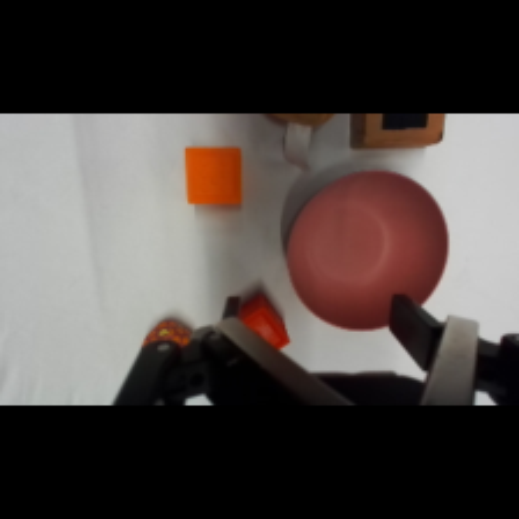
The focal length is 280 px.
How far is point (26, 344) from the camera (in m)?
0.361
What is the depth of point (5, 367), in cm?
36.6
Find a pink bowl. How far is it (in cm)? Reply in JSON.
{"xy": [367, 249], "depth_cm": 35.6}
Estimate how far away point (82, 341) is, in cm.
36.5
